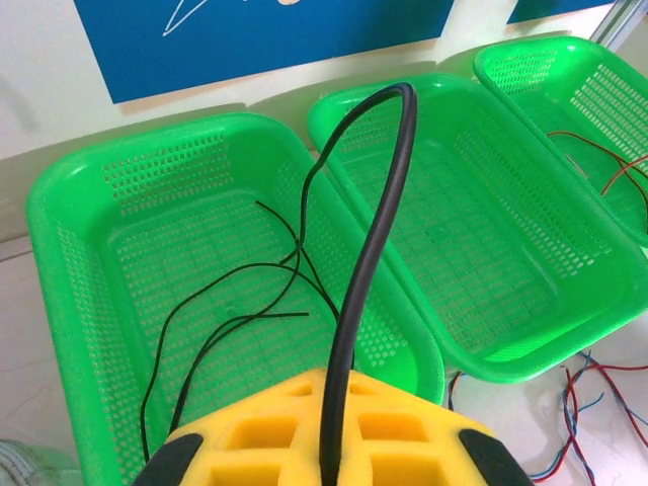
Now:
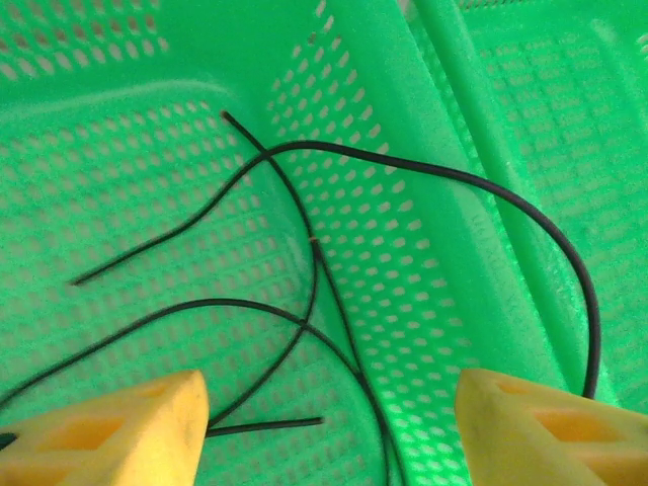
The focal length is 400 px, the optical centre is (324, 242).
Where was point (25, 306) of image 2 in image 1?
[185, 273]
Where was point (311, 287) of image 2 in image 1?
[297, 257]
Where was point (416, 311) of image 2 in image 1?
[330, 243]
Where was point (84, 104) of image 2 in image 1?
[202, 204]
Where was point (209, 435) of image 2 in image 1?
[258, 316]
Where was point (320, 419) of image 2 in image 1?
[307, 313]
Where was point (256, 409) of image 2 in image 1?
[278, 308]
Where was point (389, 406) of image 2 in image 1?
[336, 302]
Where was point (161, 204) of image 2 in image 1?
[233, 235]
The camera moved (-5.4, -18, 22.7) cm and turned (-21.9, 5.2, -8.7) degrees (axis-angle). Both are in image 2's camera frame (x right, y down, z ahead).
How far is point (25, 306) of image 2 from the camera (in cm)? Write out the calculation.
Match in image 1: (185, 273)
Lens distortion: small
With the camera's turn undone = (185, 273) rotated by (21.9, -5.2, 8.7) degrees = (142, 88)
Disparity in y = 88 - 306 = -218 px
Pixels from centre = 88 - 242 = -154 px
Depth = (focal length × move down - pixels from centre × move ahead) / disparity = (400 × (-18) - (-154) × 22.7) / (-218) = (-7200 - (-3495.8)) / (-218) = -3704.2 / (-218) = 17.0 cm
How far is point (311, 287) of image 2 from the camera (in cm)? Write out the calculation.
Match in image 1: (297, 257)
Lens distortion: small
With the camera's turn undone = (297, 257) rotated by (21.9, -5.2, 8.7) degrees = (267, 90)
Disparity in y = 90 - 287 = -197 px
Pixels from centre = 90 - 242 = -152 px
Depth = (focal length × move down - pixels from centre × move ahead) / disparity = (400 × (-18) - (-152) × 22.7) / (-197) = (-7200 - (-3450.4)) / (-197) = -3749.6 / (-197) = 19.0 cm
